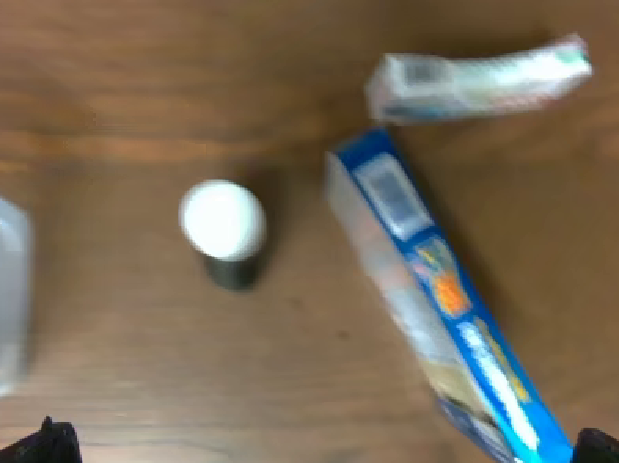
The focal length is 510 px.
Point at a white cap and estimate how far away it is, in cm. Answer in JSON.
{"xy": [222, 217], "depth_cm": 20.2}
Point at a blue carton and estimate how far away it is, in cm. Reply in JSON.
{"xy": [490, 402], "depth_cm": 21.7}
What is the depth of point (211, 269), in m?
0.265
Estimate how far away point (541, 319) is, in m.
0.329
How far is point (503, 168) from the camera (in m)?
0.337
